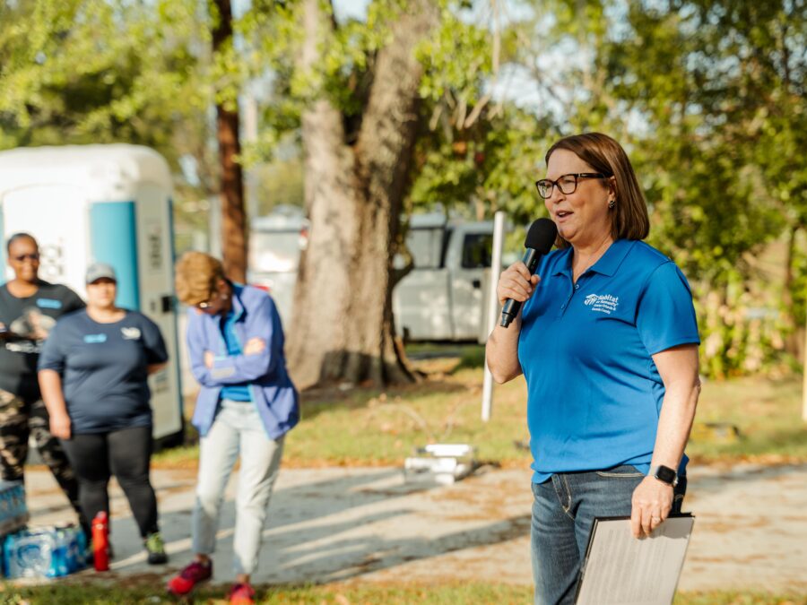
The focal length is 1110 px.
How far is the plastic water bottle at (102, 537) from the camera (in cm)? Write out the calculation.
Endpoints: (99, 511), (102, 572)
Physical span ≈ 35.1 cm
Span in pixels = √((102 − 99)² + (572 − 511)²) = 61 px
Depth = focal length × physical span / span in pixels = 1110 × 35.1 / 61 = 638.7 cm
